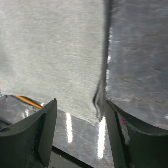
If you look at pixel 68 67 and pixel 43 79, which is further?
pixel 43 79

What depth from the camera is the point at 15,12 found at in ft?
0.78

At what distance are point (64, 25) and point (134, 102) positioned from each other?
14.7cm

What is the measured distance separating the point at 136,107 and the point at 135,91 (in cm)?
2.5

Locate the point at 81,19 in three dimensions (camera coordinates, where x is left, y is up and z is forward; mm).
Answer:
(3, 86, 180)

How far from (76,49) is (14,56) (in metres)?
0.16

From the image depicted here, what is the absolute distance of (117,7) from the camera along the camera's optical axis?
0.16 metres

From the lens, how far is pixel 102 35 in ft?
0.57

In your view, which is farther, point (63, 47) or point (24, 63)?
point (24, 63)

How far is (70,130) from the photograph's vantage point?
0.28m

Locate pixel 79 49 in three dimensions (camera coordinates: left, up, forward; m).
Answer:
(0.006, 0.050, 0.198)

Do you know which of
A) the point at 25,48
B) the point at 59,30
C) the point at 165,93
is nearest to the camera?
the point at 165,93

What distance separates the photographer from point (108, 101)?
0.452ft

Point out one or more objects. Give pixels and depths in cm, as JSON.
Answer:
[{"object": "napkin", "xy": [48, 52], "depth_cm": 22.8}]

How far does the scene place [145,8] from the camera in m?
0.14

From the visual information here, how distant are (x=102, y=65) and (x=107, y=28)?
4.8cm

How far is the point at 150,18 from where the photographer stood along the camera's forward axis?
14.4 cm

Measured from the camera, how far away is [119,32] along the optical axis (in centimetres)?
16.5
